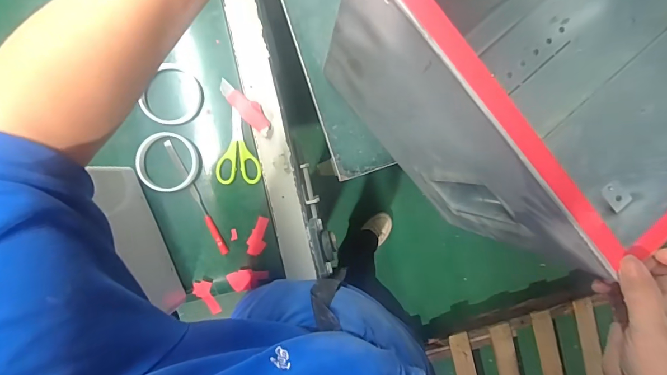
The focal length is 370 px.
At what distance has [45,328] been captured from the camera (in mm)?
177

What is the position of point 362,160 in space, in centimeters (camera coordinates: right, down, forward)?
(4.4, -4.0, 56.1)

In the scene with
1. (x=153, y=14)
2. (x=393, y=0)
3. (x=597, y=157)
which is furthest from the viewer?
(x=597, y=157)

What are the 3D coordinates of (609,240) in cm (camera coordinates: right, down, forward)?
(19.9, 3.9, 26.9)

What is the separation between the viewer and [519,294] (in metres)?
1.320

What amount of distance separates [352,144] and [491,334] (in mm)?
1063

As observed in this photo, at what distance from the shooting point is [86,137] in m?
0.228

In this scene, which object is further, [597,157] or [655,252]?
[597,157]

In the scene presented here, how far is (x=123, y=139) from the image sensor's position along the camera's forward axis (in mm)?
528

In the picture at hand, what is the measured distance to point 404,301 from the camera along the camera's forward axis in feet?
4.523

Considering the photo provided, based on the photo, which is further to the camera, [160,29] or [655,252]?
[655,252]

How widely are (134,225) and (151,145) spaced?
0.118m

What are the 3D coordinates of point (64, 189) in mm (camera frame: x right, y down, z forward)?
(-157, 1, 217)

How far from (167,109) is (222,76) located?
0.312ft

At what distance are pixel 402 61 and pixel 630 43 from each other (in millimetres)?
530

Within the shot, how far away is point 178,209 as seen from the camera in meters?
0.539

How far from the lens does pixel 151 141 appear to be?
1.745 feet

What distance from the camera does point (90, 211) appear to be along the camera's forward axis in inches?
9.25

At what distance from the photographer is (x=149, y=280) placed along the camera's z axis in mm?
541

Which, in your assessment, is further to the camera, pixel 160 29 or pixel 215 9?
pixel 215 9

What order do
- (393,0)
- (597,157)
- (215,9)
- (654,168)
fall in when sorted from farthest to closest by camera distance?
1. (215,9)
2. (597,157)
3. (654,168)
4. (393,0)

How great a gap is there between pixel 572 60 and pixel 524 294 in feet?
3.190

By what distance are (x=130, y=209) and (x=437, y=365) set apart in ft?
3.896
